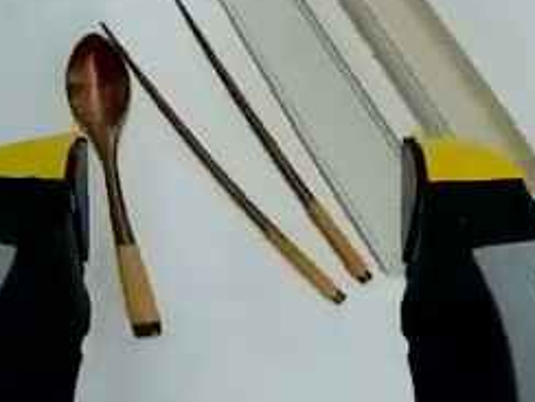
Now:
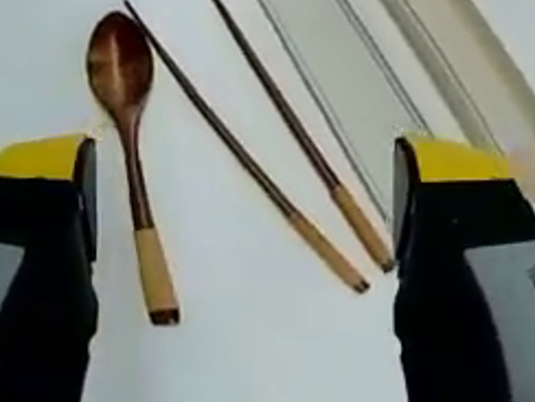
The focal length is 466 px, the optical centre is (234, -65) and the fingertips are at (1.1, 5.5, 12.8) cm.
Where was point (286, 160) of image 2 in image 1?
[261, 178]
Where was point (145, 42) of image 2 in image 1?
[122, 63]
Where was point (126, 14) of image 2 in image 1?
[103, 35]
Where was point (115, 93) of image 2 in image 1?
[93, 114]
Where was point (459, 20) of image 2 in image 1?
[429, 40]
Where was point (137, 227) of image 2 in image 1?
[118, 243]
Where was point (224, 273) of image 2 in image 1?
[205, 287]
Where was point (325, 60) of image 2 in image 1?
[297, 80]
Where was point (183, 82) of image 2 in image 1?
[159, 102]
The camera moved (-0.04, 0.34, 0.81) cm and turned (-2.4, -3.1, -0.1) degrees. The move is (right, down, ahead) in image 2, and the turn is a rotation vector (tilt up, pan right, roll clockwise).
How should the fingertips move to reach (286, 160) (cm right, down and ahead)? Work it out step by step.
Same point in image 1: (261, 178)
Lens distortion: too large to triangulate
Estimated depth ≈ 24.2 cm
Right of the camera ≈ 2.9 cm
Down from the camera ≈ 12.8 cm
From the fingertips = (right, down, depth) - fingertips = (2.9, 12.8, 24.2) - (1.1, 5.5, 12.8) = (1.8, 7.3, 11.4) cm
Between the fingers? no
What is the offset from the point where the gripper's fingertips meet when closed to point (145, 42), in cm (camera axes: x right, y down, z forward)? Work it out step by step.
Same point in image 1: (122, 63)
Lens distortion: small
Corrected for the turn = (122, 63) rotated by (2.4, 3.1, 0.1) degrees = (149, 41)
Parallax in x = 149 - 145 = 4 px, too small to triangulate
Estimated depth ≈ 27.3 cm
Right of the camera ≈ -5.4 cm
Down from the camera ≈ 6.5 cm
From the fingertips = (right, down, depth) - fingertips = (-5.4, 6.5, 27.3) - (1.1, 5.5, 12.8) = (-6.5, 1.0, 14.5) cm
Between the fingers? no
